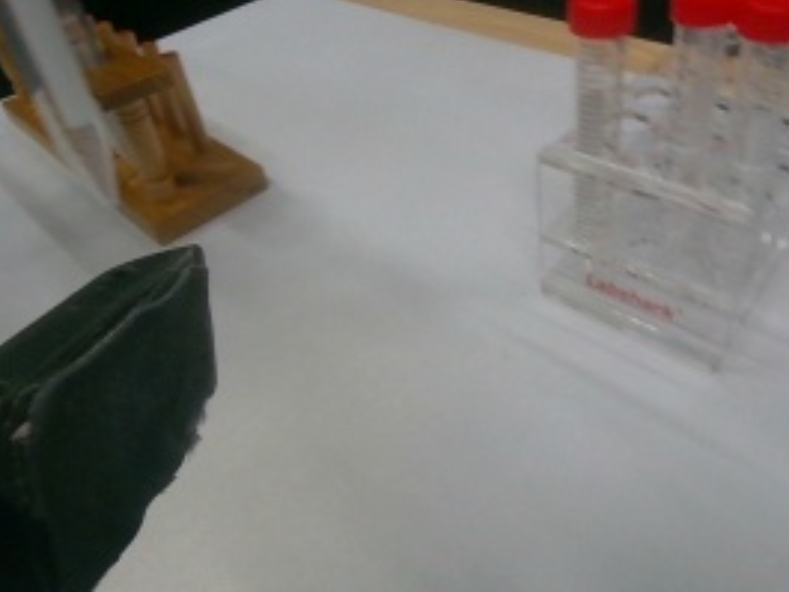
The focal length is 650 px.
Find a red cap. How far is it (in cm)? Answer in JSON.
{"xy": [599, 1], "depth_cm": 20.1}
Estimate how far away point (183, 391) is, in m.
0.077
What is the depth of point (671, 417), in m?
0.229
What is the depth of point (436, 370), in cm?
25.6
